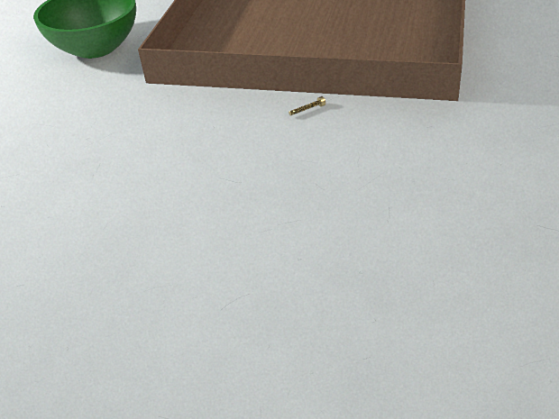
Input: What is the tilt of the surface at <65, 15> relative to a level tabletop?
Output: 62°
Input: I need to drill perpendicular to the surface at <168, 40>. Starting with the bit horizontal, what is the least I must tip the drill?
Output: 1°
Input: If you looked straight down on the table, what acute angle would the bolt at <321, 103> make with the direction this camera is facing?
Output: 65°
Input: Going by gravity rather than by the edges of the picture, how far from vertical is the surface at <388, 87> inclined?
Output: 0°
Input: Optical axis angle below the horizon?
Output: 42°
